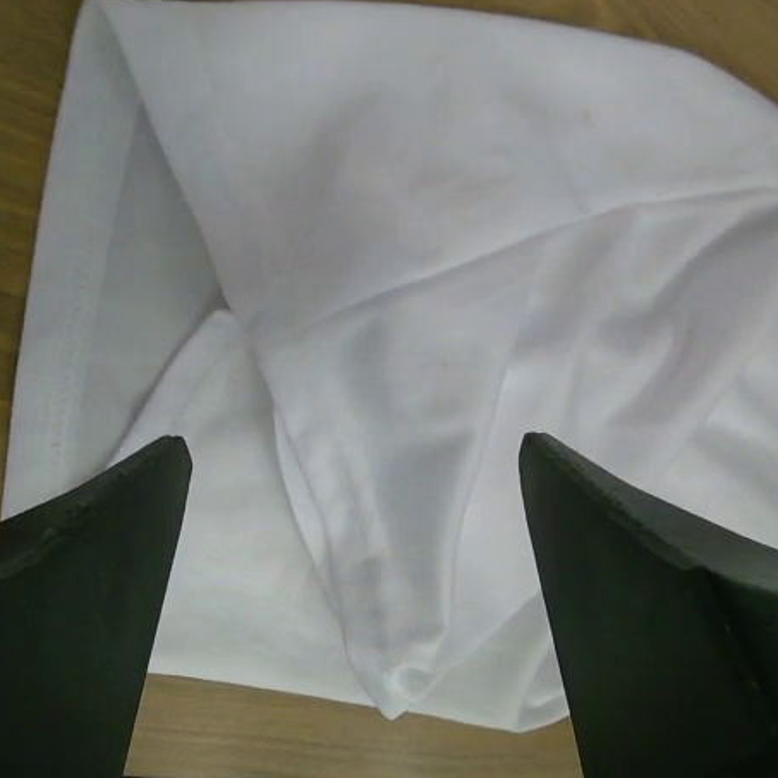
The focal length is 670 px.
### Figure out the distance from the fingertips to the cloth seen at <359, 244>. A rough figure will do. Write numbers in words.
eight centimetres

